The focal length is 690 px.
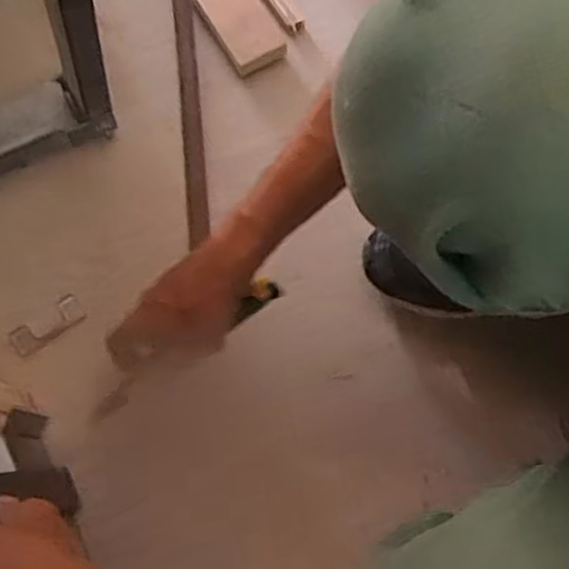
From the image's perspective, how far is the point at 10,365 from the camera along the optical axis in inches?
23.33

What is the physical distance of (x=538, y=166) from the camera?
173 millimetres

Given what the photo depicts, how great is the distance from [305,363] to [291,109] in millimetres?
256

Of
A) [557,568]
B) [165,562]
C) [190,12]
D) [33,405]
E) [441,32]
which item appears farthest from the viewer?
[190,12]

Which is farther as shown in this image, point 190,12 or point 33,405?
point 190,12

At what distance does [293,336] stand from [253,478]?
0.397 ft

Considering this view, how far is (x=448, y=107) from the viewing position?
0.594 feet

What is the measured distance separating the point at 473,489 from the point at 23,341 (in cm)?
39.7

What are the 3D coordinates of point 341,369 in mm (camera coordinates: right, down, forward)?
(49, 72, 584)

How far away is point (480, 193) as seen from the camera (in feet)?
0.586

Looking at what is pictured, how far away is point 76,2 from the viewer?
1.585 ft

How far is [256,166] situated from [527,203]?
1.622ft

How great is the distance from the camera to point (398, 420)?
0.576 meters

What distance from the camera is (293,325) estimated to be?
586 mm

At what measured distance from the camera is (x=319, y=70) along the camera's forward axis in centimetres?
65.1

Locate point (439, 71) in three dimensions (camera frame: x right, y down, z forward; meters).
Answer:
(0.041, -0.056, 0.183)

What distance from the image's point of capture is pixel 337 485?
566 millimetres

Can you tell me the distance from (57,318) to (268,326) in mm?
188

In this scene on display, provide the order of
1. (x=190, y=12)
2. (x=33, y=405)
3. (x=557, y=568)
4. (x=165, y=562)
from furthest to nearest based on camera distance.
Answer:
(x=190, y=12)
(x=33, y=405)
(x=165, y=562)
(x=557, y=568)

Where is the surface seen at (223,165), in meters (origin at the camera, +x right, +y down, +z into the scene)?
(-0.057, -0.112, 0.648)

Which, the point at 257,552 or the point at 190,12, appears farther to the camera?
the point at 190,12

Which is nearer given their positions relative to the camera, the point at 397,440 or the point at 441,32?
the point at 441,32

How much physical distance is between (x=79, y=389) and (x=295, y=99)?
0.343 m
